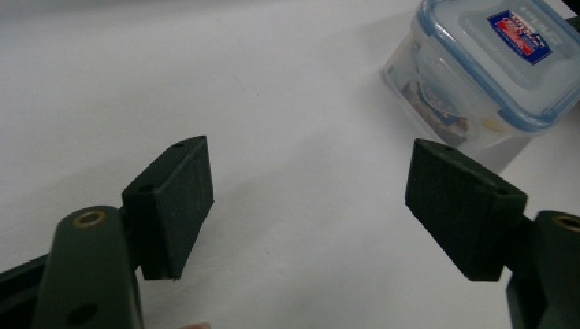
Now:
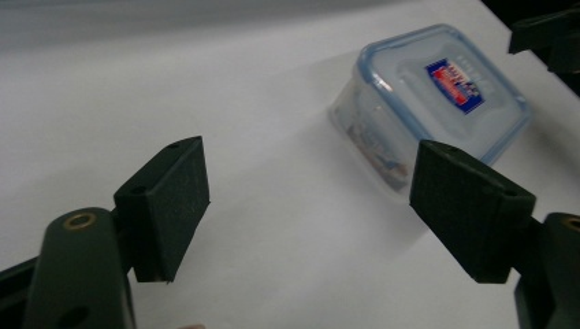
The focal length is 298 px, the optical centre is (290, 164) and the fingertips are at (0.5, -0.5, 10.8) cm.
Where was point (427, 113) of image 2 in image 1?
[493, 63]
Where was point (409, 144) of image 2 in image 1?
[474, 95]
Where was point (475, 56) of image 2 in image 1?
[538, 8]
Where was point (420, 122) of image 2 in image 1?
[486, 71]
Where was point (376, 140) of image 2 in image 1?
[436, 95]
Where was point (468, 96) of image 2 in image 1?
[534, 47]
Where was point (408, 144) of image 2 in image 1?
[473, 95]
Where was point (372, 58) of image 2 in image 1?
[434, 9]
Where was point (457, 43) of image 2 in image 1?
out of view
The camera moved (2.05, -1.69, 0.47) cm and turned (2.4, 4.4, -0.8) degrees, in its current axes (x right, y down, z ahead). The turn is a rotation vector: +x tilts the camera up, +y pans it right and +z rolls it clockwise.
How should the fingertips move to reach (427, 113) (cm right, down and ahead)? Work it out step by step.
In image 1: (493, 63)
Lens distortion: small
Corrected for the turn = (493, 63) rotated by (-2.4, -4.4, 0.8) degrees = (460, 84)
Disparity in x = 460 − 427 = 33 px
Pixels from centre = 460 − 290 = 170 px
Depth = (focal length × move right − pixels from centre × move ahead) / disparity = (298 × 2.05 − 170 × 0.47) / 33 = (610.9 − 79.9) / 33 = 531 / 33 = 16.1 cm
Right of the camera = (x − centre x) × depth / focal length = (427 − 290) × 16.1 / 298 = 7.4 cm
Down from the camera = (y − centre y) × depth / focal length = (113 − 164) × 16.1 / 298 = -2.8 cm
Offset = (right, down, depth) − fingertips = (7.4, -2.8, 16.1) − (0.5, -0.5, 10.8) = (6.9, -2.3, 5.3) cm
Is that point where the fingertips would close? no
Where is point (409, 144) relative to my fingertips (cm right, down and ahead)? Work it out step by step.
In image 1: (474, 95)
Lens distortion: small
Corrected for the turn = (474, 95) rotated by (-2.4, -4.4, 0.8) degrees = (443, 113)
Disparity in x = 443 − 409 = 34 px
Pixels from centre = 443 − 290 = 153 px
Depth = (focal length × move right − pixels from centre × move ahead) / disparity = (298 × 2.05 − 153 × 0.47) / 34 = (610.9 − 71.91) / 34 = 538.99 / 34 = 15.9 cm
Right of the camera = (x − centre x) × depth / focal length = (409 − 290) × 15.9 / 298 = 6.3 cm
Down from the camera = (y − centre y) × depth / focal length = (144 − 164) × 15.9 / 298 = -1.1 cm
Offset = (right, down, depth) − fingertips = (6.3, -1.1, 15.9) − (0.5, -0.5, 10.8) = (5.8, -0.6, 5.1) cm
Is that point where the fingertips would close? no
